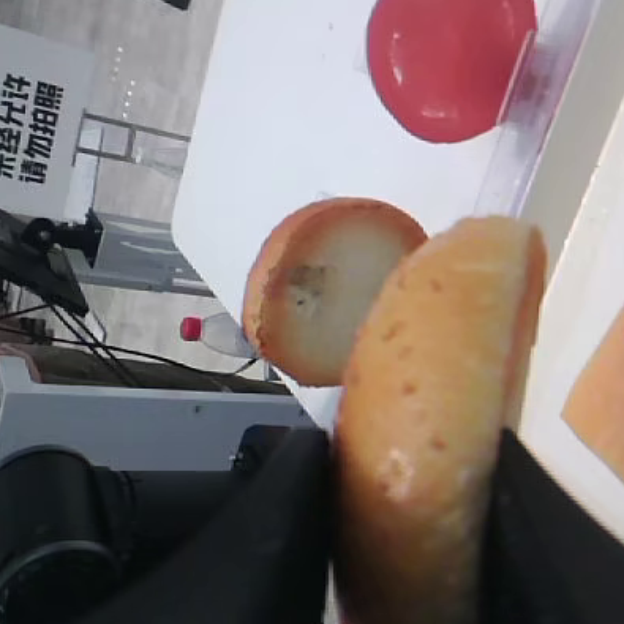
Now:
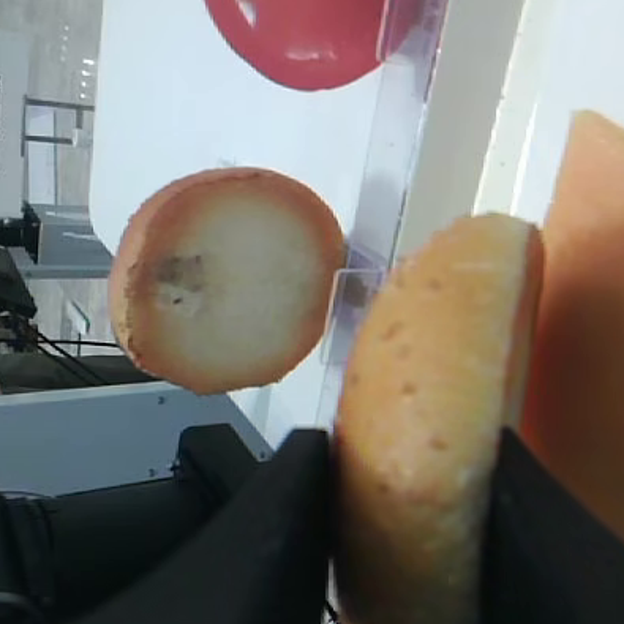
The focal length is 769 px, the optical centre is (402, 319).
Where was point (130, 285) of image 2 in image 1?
[268, 283]
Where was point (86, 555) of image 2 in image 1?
[161, 524]
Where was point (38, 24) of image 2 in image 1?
[99, 44]
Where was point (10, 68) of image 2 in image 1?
[74, 82]
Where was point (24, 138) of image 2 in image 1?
[76, 149]
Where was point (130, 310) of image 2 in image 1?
[264, 304]
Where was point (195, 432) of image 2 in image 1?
[259, 430]
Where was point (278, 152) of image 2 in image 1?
[377, 190]
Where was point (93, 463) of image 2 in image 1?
[126, 460]
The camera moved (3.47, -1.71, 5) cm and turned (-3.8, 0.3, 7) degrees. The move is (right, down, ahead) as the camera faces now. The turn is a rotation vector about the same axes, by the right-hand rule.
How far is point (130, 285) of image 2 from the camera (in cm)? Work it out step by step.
In image 1: (268, 283)
Lens distortion: small
Without the rotation = (268, 283) rotated by (3.8, -0.3, -7) degrees = (257, 249)
Shift in x = 257 − 130 = 127 px
Pixels from centre = 257 − 402 = -145 px
Depth = (focal length × move right − pixels from centre × move ahead) / shift = (769 × 3.47 − (-145) × 5) / 127 = (2668.43 − (-725)) / 127 = 3393.43 / 127 = 26.7 cm
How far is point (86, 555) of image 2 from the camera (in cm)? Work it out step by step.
In image 1: (161, 524)
Lens distortion: small
Without the rotation = (161, 524) rotated by (3.8, -0.3, -7) degrees = (184, 498)
Shift in x = 184 − 86 = 98 px
Pixels from centre = 184 − 402 = -218 px
Depth = (focal length × move right − pixels from centre × move ahead) / shift = (769 × 3.47 − (-218) × 5) / 98 = (2668.43 − (-1090)) / 98 = 3758.43 / 98 = 38.4 cm
